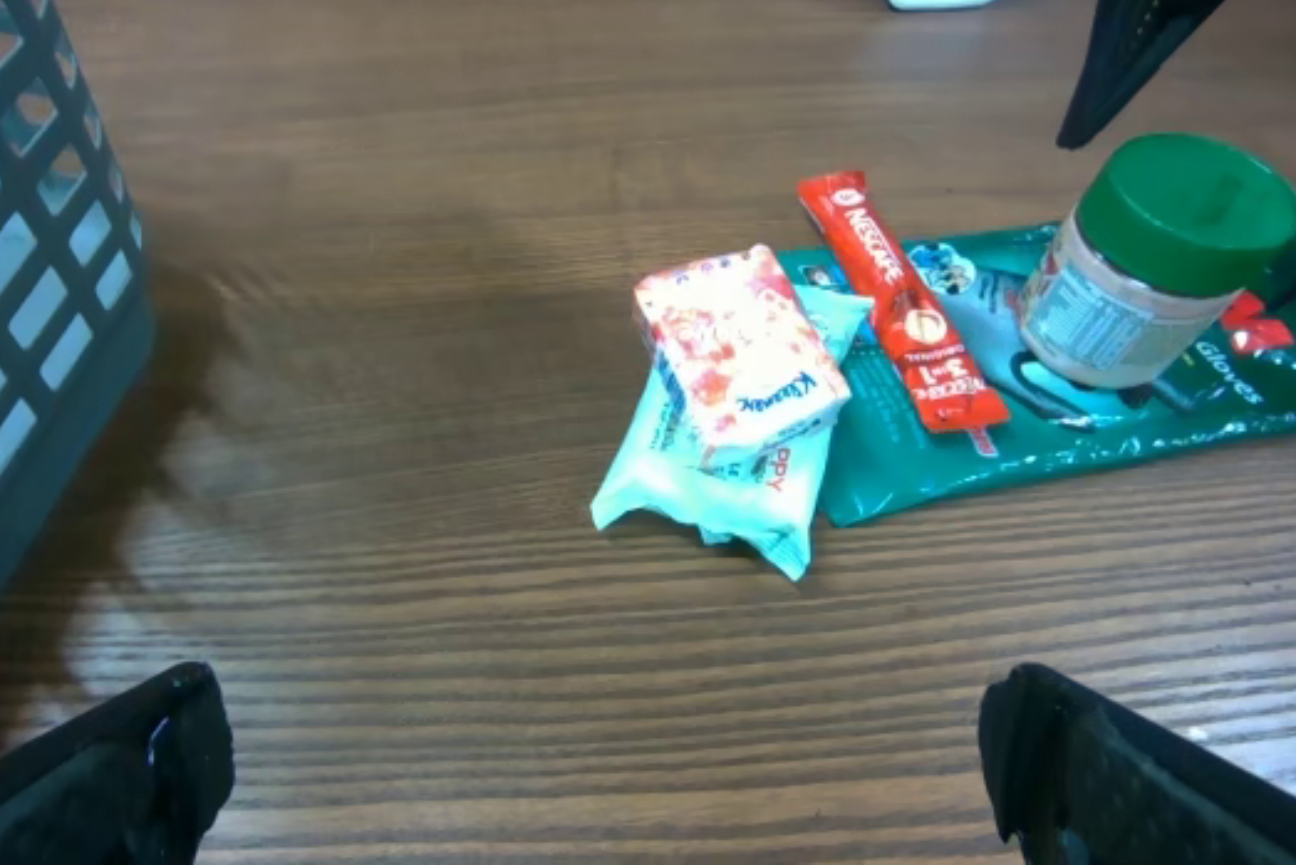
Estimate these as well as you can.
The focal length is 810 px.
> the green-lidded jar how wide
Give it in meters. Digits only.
0.065
